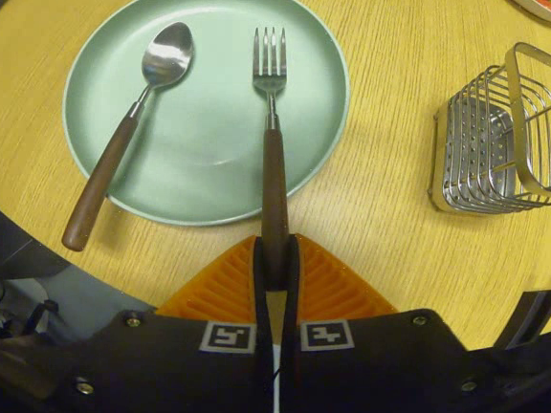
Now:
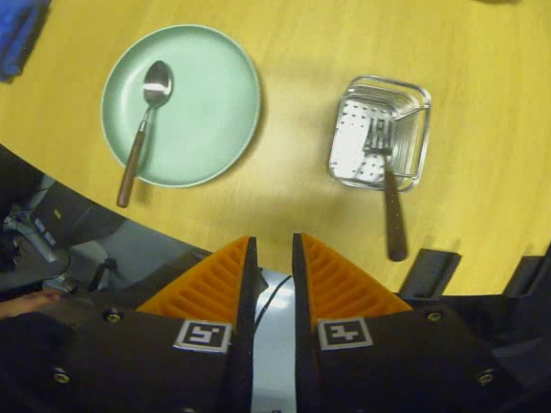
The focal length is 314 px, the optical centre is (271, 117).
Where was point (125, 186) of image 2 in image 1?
[84, 213]
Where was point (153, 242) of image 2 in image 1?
[104, 295]
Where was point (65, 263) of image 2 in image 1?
out of view
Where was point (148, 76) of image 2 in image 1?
[159, 40]
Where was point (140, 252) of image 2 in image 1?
[86, 301]
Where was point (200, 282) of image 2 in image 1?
on the gripper
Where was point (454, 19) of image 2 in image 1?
[524, 34]
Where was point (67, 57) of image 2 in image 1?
[40, 20]
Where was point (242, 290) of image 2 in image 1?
on the gripper
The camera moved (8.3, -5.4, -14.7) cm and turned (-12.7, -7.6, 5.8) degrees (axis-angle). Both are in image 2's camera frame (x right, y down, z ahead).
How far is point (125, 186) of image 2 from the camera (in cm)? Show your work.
Match in image 1: (84, 213)
Lens distortion: too large to triangulate
Depth ≈ 30.6 cm
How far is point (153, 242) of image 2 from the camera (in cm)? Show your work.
Match in image 1: (104, 295)
Lens distortion: too large to triangulate
Depth ≈ 111.0 cm
